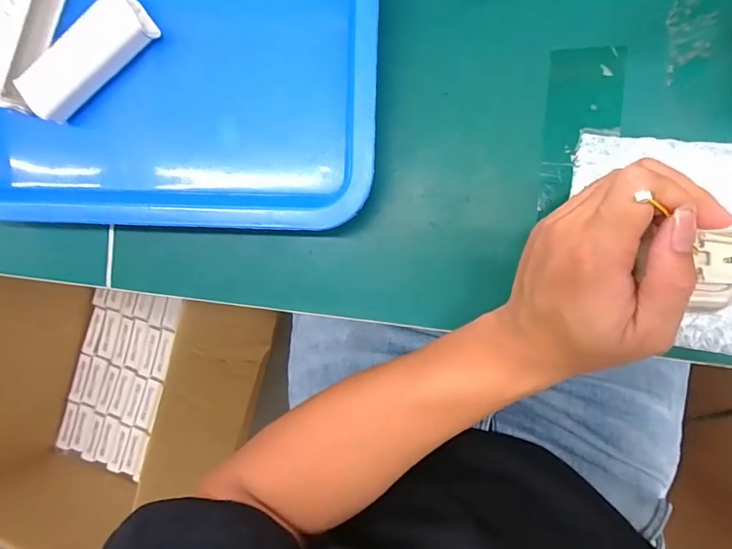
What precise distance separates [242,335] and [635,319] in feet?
2.137

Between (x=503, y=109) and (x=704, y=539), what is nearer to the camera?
(x=503, y=109)

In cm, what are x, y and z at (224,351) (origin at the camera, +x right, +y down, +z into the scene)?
(-23.0, 12.4, 76.3)

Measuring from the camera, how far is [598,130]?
285mm

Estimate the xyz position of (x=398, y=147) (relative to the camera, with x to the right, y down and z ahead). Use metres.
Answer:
(0.022, -0.086, 0.309)

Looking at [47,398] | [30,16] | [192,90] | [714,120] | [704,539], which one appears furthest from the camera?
[47,398]

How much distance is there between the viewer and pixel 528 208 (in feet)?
0.977

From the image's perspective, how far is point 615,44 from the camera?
278 mm

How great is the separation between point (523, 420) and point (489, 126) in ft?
0.966

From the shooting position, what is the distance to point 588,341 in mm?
224

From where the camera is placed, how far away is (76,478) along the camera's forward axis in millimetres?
1085

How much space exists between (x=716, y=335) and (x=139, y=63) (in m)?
0.432

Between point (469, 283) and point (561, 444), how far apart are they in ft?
0.756

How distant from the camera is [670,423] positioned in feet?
1.454

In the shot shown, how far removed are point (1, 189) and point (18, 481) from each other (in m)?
0.863

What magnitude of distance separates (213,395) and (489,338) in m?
0.619

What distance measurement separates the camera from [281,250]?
33.5 cm

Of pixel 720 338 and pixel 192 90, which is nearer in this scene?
pixel 720 338

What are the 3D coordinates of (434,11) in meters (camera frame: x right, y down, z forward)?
(0.045, -0.171, 0.295)

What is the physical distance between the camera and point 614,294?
0.690 ft

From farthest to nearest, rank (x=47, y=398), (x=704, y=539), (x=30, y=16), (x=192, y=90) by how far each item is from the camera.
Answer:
(x=47, y=398) > (x=704, y=539) > (x=192, y=90) > (x=30, y=16)

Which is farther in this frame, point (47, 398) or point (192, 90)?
point (47, 398)

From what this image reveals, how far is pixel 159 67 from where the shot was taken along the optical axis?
356mm
